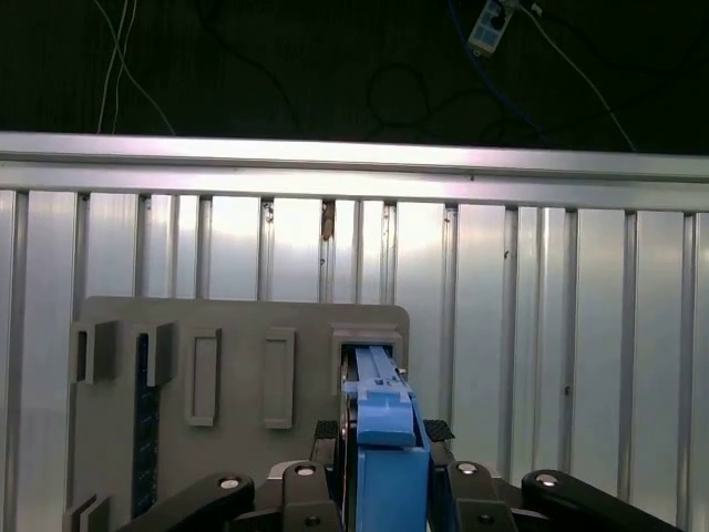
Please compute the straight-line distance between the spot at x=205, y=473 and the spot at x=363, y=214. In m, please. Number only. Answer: 0.192
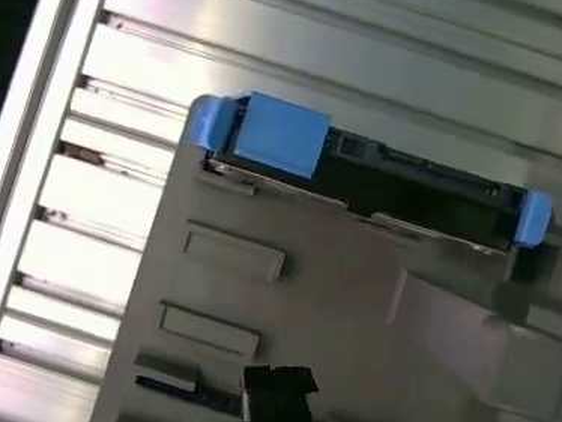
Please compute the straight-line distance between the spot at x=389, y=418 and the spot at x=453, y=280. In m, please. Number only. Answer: 0.085
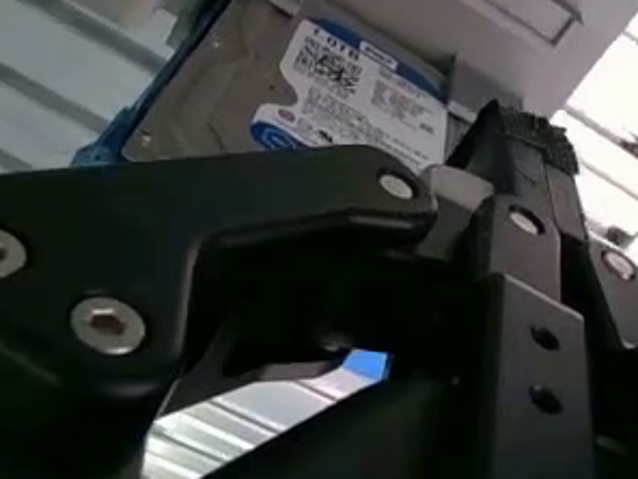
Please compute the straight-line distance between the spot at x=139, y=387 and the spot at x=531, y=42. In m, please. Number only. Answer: 0.267
